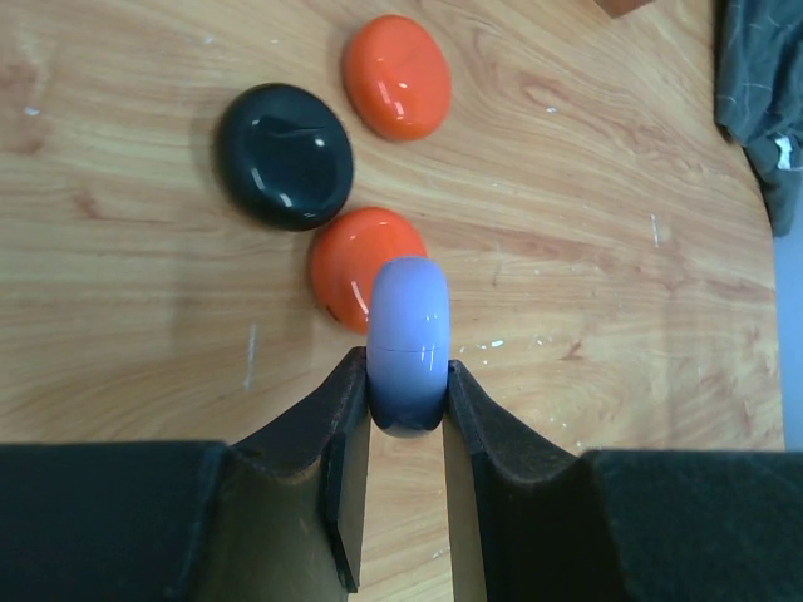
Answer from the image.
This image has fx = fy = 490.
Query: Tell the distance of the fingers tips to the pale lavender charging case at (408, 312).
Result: About 37 mm
